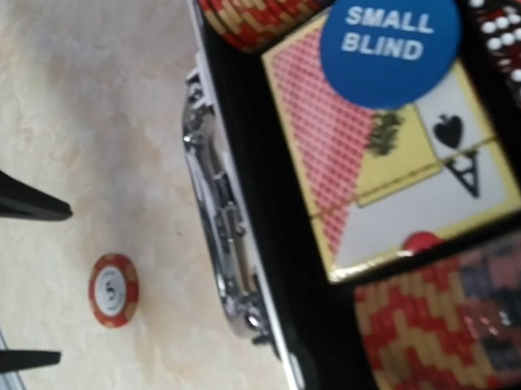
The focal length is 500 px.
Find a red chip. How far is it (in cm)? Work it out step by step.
Pixel: (113, 283)
Opposite edges: (113, 254), (113, 327)
Span in the image = 327 - 254 = 73 px
True span ~ 3.8 cm
Distance = focal length * true span / span in the image = 500 * 3.8 / 73 = 26.0 cm
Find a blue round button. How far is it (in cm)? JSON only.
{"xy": [391, 29], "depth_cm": 15.3}
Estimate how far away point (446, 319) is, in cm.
11.8
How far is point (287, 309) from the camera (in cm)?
15.3
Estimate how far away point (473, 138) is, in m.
0.138
